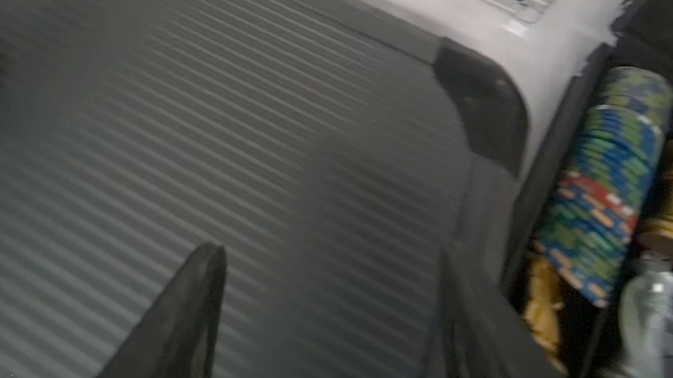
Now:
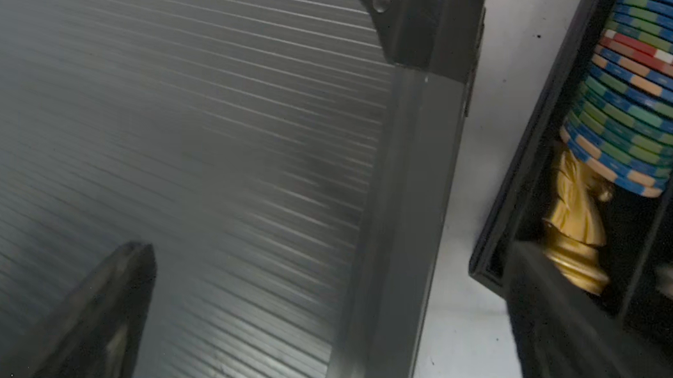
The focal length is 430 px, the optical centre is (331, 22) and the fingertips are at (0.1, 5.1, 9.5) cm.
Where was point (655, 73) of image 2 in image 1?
[607, 210]
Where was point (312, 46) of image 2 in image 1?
[402, 120]
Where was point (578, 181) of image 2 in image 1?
[547, 288]
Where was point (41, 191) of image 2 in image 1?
[106, 191]
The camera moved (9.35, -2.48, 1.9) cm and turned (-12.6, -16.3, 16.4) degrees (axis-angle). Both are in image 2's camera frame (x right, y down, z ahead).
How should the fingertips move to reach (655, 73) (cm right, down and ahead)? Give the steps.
Match in image 1: (607, 210)
Lens distortion: small
Without the rotation = (607, 210) rotated by (12.6, 16.3, -16.4) degrees = (841, 22)
Parallax in x = 841 − 655 = 186 px
Pixels from centre = 841 − 331 = 510 px
Depth = (focal length × move right − pixels from centre × move ahead) ÷ parallax = (430 × 9.35 − 510 × 1.9) ÷ 186 = (4020.5 − 969) ÷ 186 = 3051.5 ÷ 186 = 16.4 cm
Right of the camera ≈ 12.4 cm
Down from the camera ≈ 1.8 cm
From the fingertips = (right, down, depth) − fingertips = (12.4, 1.8, 16.4) − (0.1, 5.1, 9.5) = (12.3, -3.3, 6.9) cm
Between the fingers? no
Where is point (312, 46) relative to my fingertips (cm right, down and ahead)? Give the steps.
Match in image 1: (402, 120)
Lens distortion: small
Without the rotation = (402, 120) rotated by (12.6, 16.3, -16.4) degrees = (547, -15)
Parallax in x = 547 − 312 = 235 px
Pixels from centre = 547 − 331 = 216 px
Depth = (focal length × move right − pixels from centre × move ahead) ÷ parallax = (430 × 9.35 − 216 × 1.9) ÷ 235 = (4020.5 − 410.4) ÷ 235 = 3610.1 ÷ 235 = 15.4 cm
Right of the camera = (x − centre x) × depth ÷ focal length = (312 − 331) × 15.4 ÷ 430 = -0.7 cm
Down from the camera = (y − centre y) × depth ÷ focal length = (46 − 22) × 15.4 ÷ 430 = 0.9 cm
From the fingertips = (right, down, depth) − fingertips = (-0.7, 0.9, 15.4) − (0.1, 5.1, 9.5) = (-0.8, -4.2, 5.9) cm
Between the fingers? no
